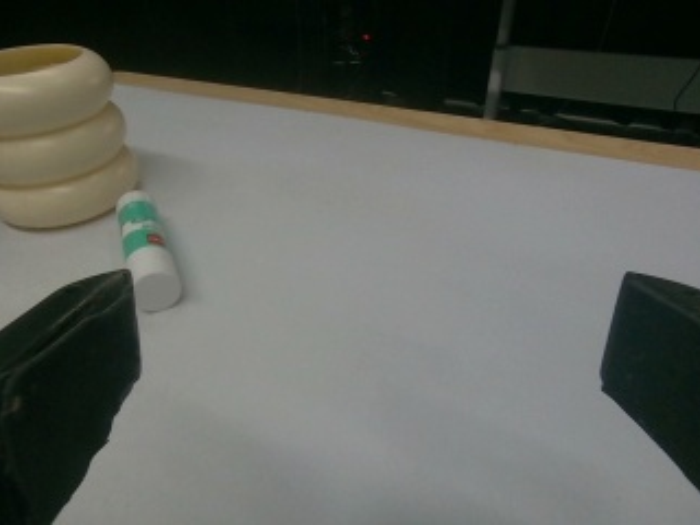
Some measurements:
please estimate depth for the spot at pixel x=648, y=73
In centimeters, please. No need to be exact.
Approx. 146 centimeters.
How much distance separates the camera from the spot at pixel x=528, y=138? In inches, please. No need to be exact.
Approx. 18 inches.
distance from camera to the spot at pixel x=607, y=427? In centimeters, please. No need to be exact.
Approx. 19 centimeters.
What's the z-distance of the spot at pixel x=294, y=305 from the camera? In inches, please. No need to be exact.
Approx. 10 inches.
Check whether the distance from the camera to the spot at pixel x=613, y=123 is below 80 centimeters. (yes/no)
No.
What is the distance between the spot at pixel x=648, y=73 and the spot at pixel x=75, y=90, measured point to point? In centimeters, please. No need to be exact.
Approx. 165 centimeters.
